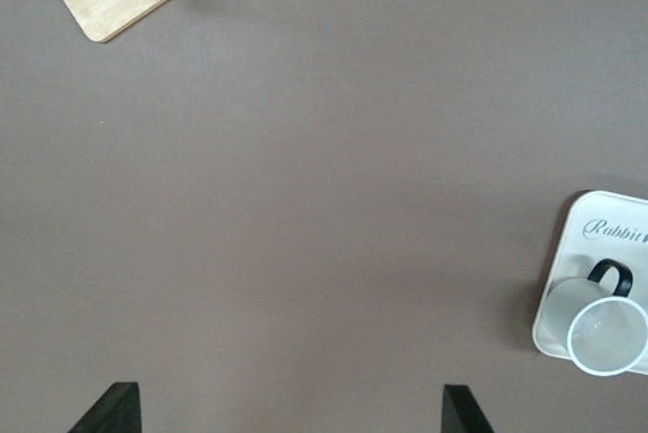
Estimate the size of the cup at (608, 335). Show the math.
True size ≈ 11.3 cm
Endpoints: (578, 279), (627, 369)
Apparent size = √((627 - 578)² + (369 - 279)²) = 102 px
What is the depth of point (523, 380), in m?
0.680
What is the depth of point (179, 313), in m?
0.664
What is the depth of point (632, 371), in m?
0.677
